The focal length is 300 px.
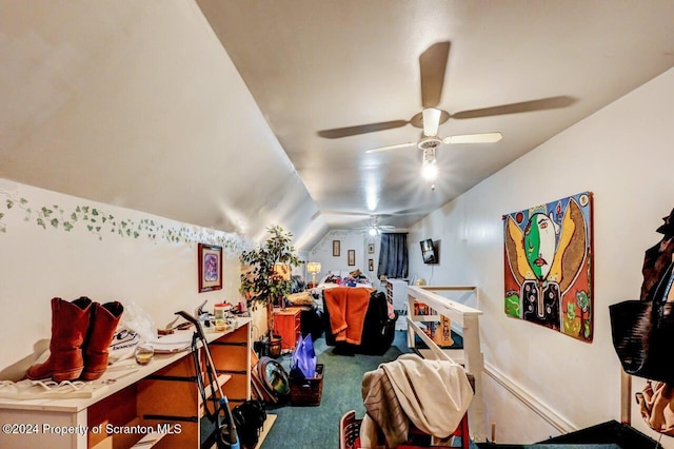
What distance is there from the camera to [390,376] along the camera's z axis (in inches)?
47.8

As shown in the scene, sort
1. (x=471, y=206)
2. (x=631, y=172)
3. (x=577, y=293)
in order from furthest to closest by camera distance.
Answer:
(x=471, y=206), (x=577, y=293), (x=631, y=172)

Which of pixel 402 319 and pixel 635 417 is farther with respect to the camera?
pixel 402 319

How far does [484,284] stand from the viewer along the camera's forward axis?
11.3ft

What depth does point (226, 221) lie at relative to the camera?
312 centimetres

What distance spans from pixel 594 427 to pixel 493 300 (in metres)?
1.68

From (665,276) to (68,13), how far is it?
2332 millimetres

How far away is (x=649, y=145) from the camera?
5.11ft

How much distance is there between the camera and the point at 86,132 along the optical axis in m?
1.31

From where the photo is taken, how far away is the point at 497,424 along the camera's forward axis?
9.61 ft

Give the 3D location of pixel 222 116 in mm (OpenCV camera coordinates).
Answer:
(-725, -685, 1874)

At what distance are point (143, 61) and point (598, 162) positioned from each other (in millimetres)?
2584

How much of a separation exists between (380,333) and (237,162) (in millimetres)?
3124

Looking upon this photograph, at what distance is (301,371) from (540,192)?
267 centimetres

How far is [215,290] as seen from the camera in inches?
117

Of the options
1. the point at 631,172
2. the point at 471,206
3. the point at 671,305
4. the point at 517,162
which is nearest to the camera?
the point at 671,305

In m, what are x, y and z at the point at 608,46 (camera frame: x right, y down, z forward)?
(1.16, -0.76, 1.27)

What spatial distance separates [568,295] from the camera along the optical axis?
211cm

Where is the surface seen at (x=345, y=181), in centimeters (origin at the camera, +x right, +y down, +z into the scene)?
(11, -51, 353)

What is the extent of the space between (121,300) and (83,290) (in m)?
0.28

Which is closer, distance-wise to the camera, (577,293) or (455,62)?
(455,62)

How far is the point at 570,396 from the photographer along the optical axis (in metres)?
2.07
